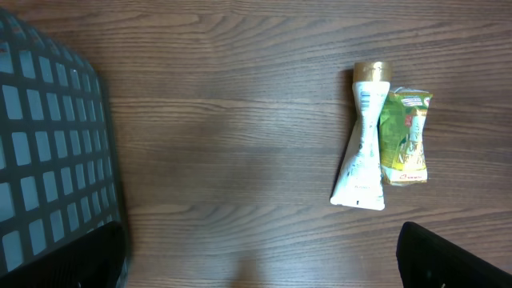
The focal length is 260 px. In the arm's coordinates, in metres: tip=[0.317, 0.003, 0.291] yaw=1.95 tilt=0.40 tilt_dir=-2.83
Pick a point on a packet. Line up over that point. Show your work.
Packet: at (408, 101)
Where the gripper would land: (251, 155)
Offset right in the picture ~ 0.203 m
Offset up in the picture ~ 0.080 m
Picture right, in the arm's axes = (cos(yaw), sin(yaw)) = (cos(1.95), sin(1.95)) = (-0.370, 0.929)
Picture up, in the arm's axes = (-sin(yaw), cos(yaw)) = (-0.929, -0.370)
Move = offset right * picture right + offset up * picture up = 0.203 * (-0.370, 0.929) + 0.080 * (-0.929, -0.370) = (-0.149, 0.159) m
Target = tip + move = (0.317, 0.003) + (-0.149, 0.159) = (0.168, 0.162) m
Distance to move = sqrt((-0.149)**2 + 0.159**2) = 0.218 m
Lined up to begin with (within 0.02 m)? 0.218 >= 0.02, so no
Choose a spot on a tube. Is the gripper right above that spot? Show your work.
Tube: at (358, 188)
Where the gripper would land: (251, 155)
Offset right in the picture ~ 0.155 m
Offset up in the picture ~ -0.043 m
Picture right, in the arm's axes = (cos(yaw), sin(yaw)) = (cos(1.95), sin(1.95)) = (-0.370, 0.929)
Picture up, in the arm's axes = (-sin(yaw), cos(yaw)) = (-0.929, -0.370)
Move = offset right * picture right + offset up * picture up = 0.155 * (-0.370, 0.929) + (-0.043) * (-0.929, -0.370) = (-0.017, 0.160) m
Target = tip + move = (0.317, 0.003) + (-0.017, 0.160) = (0.300, 0.163) m
Distance to move = sqrt((-0.017)**2 + 0.160**2) = 0.161 m
Lined up (within 0.02 m)? 0.161 >= 0.02, so no
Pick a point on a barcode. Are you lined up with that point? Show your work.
Barcode: at (365, 94)
Where the gripper would land: (251, 155)
Offset right in the picture ~ 0.149 m
Offset up in the picture ~ 0.087 m
Picture right, in the arm's axes = (cos(yaw), sin(yaw)) = (cos(1.95), sin(1.95)) = (-0.370, 0.929)
Picture up, in the arm's axes = (-sin(yaw), cos(yaw)) = (-0.929, -0.370)
Move = offset right * picture right + offset up * picture up = 0.149 * (-0.370, 0.929) + 0.087 * (-0.929, -0.370) = (-0.136, 0.106) m
Target = tip + move = (0.317, 0.003) + (-0.136, 0.106) = (0.181, 0.109) m
Distance to move = sqrt((-0.136)**2 + 0.106**2) = 0.172 m
Lined up (within 0.02 m)? 0.172 >= 0.02, so no
